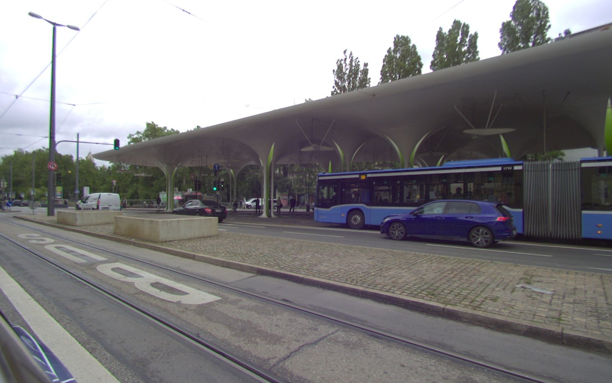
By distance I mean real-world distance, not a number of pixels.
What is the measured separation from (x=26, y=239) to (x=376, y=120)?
17259mm

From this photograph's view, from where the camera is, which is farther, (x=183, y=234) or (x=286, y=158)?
(x=286, y=158)

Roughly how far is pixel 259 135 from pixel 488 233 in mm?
17457

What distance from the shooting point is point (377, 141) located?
3621 centimetres

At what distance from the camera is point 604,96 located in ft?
46.3

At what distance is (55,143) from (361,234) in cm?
2410

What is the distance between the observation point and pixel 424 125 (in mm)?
19586

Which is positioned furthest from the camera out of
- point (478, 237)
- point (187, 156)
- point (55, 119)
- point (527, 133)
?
point (187, 156)

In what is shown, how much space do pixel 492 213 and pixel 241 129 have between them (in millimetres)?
16799

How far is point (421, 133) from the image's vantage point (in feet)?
66.1

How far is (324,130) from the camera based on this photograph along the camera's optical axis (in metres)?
24.0

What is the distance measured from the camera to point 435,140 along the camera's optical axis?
28.1 meters

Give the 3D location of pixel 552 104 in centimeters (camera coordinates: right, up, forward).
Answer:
(1191, 408, 1592)

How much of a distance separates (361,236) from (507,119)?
1510 cm

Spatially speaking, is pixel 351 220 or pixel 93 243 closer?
pixel 93 243

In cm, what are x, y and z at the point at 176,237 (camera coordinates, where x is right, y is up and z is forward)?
(-398, -136, 993)

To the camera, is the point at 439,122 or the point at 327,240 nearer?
the point at 327,240

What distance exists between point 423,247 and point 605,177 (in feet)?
27.9

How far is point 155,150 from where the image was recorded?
105 feet

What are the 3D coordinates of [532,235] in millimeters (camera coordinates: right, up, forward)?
(6290, -1182, 9151)

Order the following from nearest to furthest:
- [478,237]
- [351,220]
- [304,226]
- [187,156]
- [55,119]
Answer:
[478,237] → [351,220] → [304,226] → [55,119] → [187,156]

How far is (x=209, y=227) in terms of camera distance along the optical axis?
10.8 meters

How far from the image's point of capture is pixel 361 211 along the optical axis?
16.1 metres
